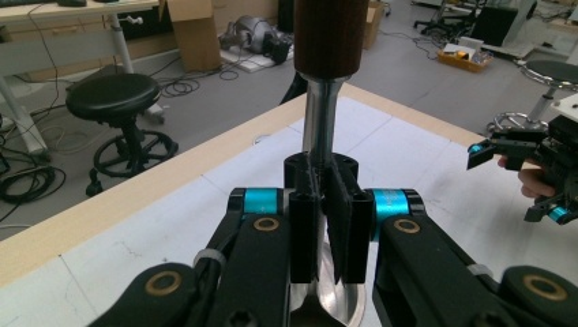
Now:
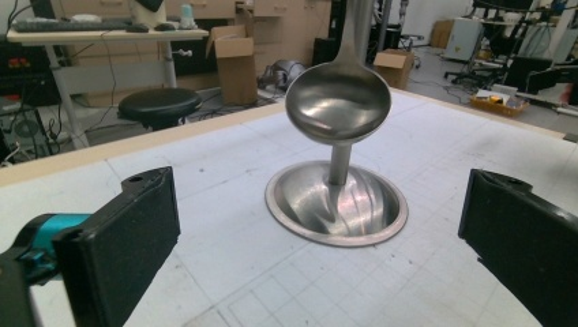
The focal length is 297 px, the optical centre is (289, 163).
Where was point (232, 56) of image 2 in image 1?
[189, 19]
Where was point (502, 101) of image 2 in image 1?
[468, 56]
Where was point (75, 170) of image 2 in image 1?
[28, 280]
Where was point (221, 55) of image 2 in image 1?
[177, 18]
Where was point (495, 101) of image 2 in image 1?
[461, 56]
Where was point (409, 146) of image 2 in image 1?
hidden
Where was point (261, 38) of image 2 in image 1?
out of view
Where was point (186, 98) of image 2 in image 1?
[143, 88]
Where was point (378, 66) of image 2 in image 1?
hidden
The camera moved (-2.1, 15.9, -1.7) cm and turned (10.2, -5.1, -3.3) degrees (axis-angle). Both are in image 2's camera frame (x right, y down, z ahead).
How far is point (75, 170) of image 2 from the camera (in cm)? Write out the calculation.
In image 1: (28, 280)
Lens distortion: small
Corrected for the turn = (28, 280) rotated by (-10.2, 5.1, 3.3) degrees = (45, 319)
Parallax in y = 319 − 170 = 149 px
Pixels from centre = 319 − 163 = 156 px
Depth = (focal length × move down − pixels from centre × move ahead) ÷ parallax = (297 × 15.9 − 156 × (-1.7)) ÷ 149 = (4722.3 − (-265.2)) ÷ 149 = 4987.5 ÷ 149 = 33.5 cm
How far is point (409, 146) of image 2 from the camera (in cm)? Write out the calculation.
In image 1: hidden, so can't triangulate
Depth by eye ≈ 43.8 cm
